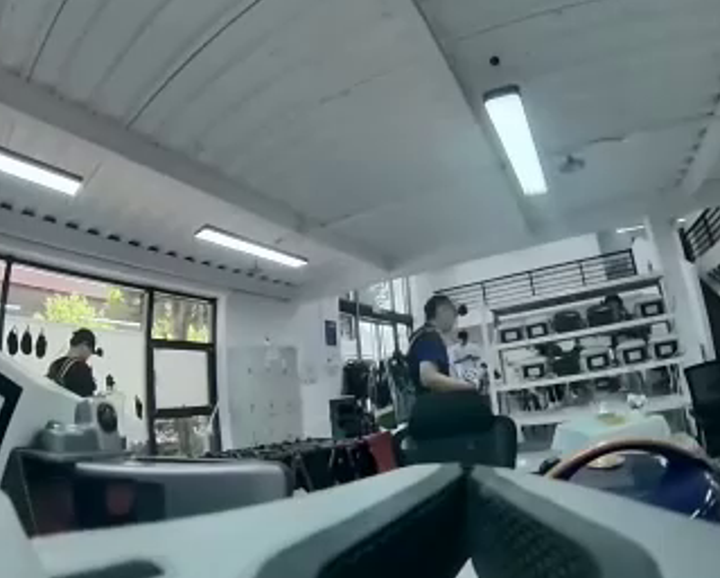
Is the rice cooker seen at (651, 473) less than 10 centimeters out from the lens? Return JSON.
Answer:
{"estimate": false}
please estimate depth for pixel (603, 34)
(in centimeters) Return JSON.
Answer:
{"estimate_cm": 127.8}
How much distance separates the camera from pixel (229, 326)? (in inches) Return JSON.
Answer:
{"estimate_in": 175.8}
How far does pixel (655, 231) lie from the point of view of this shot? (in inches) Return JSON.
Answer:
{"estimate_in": 103.4}
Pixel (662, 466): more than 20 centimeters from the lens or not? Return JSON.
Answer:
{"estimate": true}
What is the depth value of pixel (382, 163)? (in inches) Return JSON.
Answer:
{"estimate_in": 100.9}
